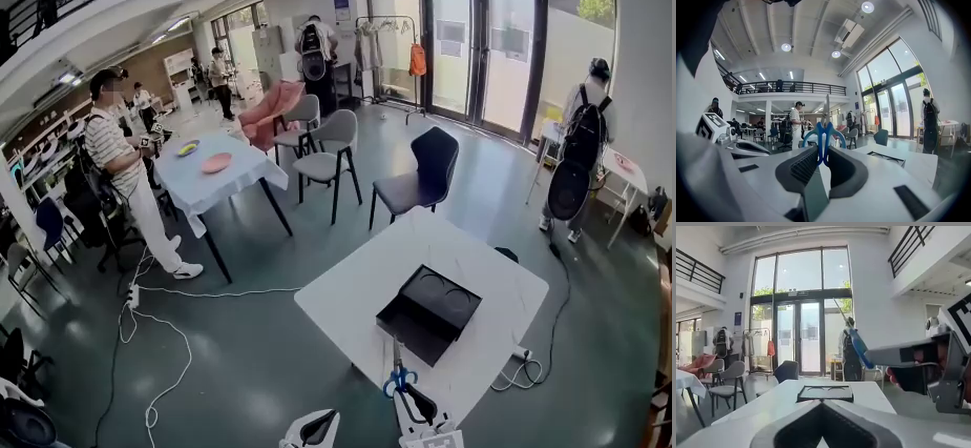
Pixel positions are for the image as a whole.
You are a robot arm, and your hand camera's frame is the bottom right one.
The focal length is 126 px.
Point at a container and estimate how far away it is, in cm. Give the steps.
Location: (825, 394)
Edges: (798, 393), (853, 393)
Apparent span = 853 - 798 = 55 px
Physical span ≈ 25.5 cm
Distance from the camera = focal length * physical span / apparent span = 126 * 25.5 / 55 = 58.4 cm
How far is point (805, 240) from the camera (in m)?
3.941
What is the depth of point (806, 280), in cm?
413.4
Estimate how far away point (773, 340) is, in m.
4.061
